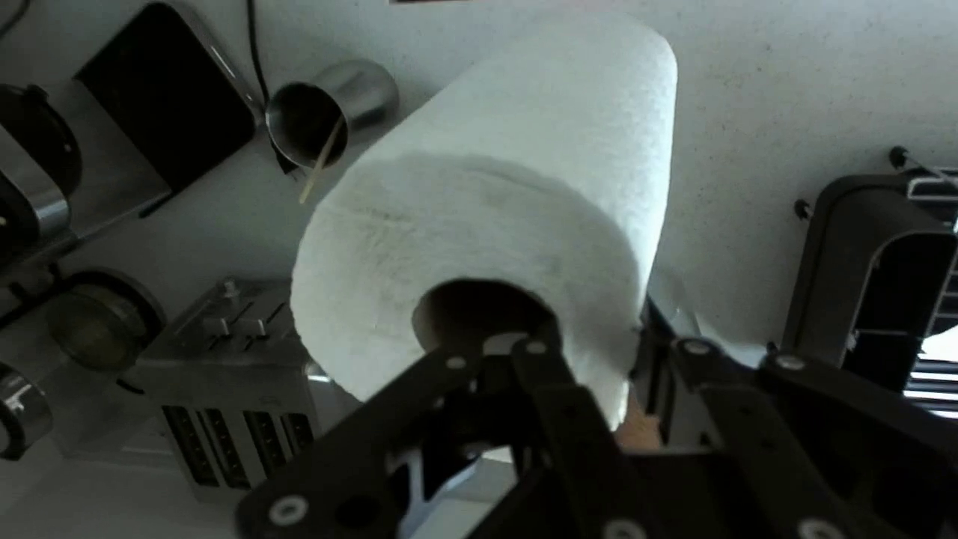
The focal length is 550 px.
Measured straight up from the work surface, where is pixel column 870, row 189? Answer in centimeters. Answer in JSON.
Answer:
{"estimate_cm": 9.0}
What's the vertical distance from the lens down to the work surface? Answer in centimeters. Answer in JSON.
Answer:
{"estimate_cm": 63.3}
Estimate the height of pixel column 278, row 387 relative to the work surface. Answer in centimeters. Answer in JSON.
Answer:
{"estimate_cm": 19.4}
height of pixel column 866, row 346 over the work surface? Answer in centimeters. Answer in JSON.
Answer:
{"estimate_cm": 17.8}
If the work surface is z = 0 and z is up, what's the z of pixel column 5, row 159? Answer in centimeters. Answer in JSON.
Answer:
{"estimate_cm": 31.9}
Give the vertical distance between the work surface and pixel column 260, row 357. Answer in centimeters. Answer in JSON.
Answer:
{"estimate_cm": 17.8}
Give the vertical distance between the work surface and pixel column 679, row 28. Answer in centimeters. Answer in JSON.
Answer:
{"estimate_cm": 0.0}
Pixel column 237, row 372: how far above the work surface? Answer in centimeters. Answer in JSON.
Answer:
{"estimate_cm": 19.3}
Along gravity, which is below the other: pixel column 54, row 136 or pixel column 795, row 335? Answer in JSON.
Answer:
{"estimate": "pixel column 795, row 335"}
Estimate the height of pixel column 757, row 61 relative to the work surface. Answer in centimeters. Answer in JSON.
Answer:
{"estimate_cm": 0.0}
